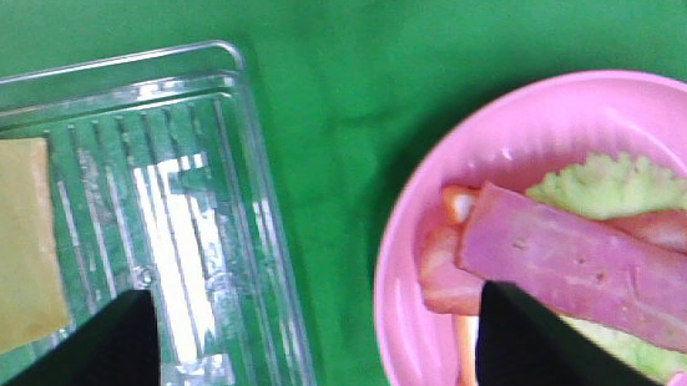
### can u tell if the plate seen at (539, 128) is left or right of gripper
right

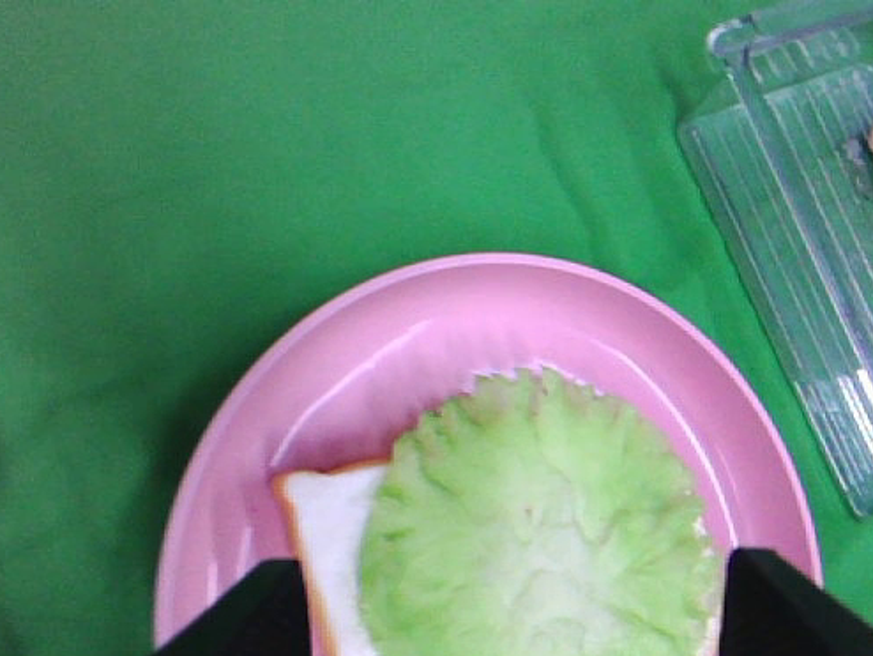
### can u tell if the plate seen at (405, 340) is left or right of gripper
left

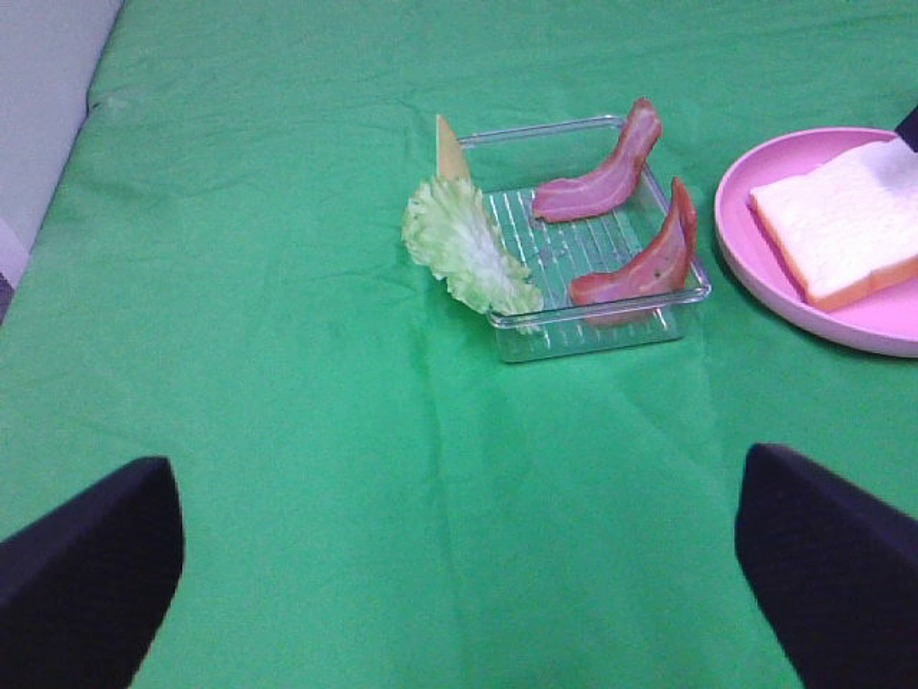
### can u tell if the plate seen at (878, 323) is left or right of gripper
right

